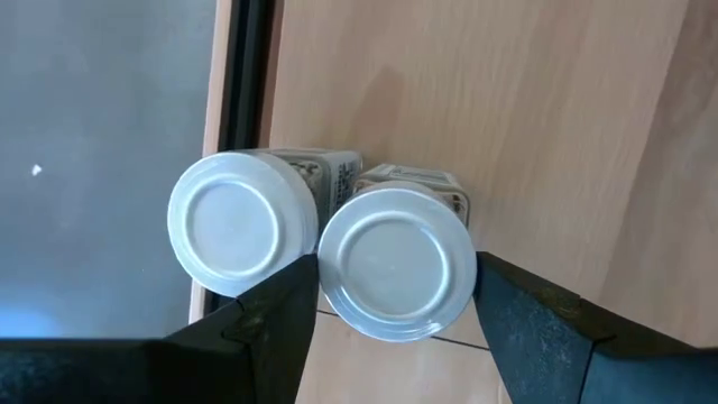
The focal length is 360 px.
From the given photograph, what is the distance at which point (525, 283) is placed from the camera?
0.262 feet

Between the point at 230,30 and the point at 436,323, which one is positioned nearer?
the point at 436,323

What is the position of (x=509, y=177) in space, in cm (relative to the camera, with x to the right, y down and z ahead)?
(7.9, -1.5, 19.3)

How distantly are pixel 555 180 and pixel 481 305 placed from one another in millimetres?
122

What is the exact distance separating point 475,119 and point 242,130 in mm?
148

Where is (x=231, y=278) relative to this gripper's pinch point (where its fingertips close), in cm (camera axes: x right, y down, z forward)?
(-5.0, 0.3, 0.1)

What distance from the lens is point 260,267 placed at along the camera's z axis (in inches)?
4.23

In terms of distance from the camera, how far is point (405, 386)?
0.274 metres

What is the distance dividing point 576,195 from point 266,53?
0.204 metres

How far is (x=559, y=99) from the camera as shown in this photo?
18.3 centimetres

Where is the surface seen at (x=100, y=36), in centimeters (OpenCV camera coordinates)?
(-20.2, -13.0, 27.7)

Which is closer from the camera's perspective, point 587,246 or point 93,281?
point 587,246

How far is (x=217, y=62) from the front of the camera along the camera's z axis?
0.241 metres

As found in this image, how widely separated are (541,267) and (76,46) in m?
0.370

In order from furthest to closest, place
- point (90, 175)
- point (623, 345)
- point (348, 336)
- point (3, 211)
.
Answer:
point (3, 211)
point (90, 175)
point (348, 336)
point (623, 345)

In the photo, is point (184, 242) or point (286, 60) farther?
point (286, 60)

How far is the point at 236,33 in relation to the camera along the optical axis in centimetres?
23.5

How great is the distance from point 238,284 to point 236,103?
17.0cm

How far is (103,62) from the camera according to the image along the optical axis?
0.281 meters

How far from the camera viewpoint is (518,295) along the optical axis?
0.078 metres

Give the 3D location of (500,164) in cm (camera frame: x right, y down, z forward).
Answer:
(7.4, -2.2, 19.3)

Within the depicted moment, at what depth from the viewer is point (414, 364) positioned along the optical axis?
269 millimetres

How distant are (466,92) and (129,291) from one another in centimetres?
31.5

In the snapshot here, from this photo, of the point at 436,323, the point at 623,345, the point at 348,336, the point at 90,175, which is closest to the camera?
the point at 623,345

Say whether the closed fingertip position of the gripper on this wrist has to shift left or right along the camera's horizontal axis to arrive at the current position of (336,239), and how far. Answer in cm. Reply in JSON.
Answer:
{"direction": "left", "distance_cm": 1.7}

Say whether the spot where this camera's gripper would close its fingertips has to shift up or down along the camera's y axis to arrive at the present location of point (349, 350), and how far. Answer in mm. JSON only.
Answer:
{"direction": "down", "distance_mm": 92}

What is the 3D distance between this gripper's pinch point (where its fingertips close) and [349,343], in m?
0.189
